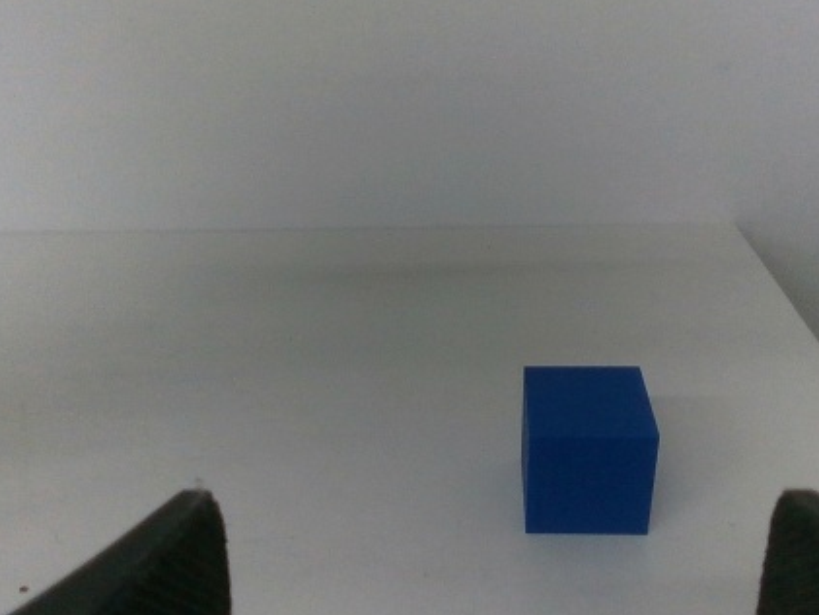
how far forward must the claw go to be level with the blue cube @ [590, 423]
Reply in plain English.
For the fingertips to be even with the blue cube @ [590, 423], the arm must advance 20 centimetres.
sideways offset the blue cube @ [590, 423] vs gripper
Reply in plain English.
Seen from the wrist camera, the blue cube @ [590, 423] is offset from the fingertips by 5 centimetres to the right.
